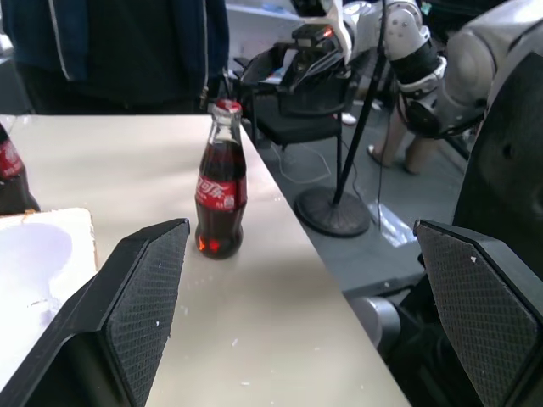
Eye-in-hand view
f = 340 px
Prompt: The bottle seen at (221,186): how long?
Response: It comes to about 17.5 cm.

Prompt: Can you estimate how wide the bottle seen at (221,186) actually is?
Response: Close to 4.9 cm.

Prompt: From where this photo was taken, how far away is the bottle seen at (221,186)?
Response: The bottle seen at (221,186) sits about 33.9 cm away.

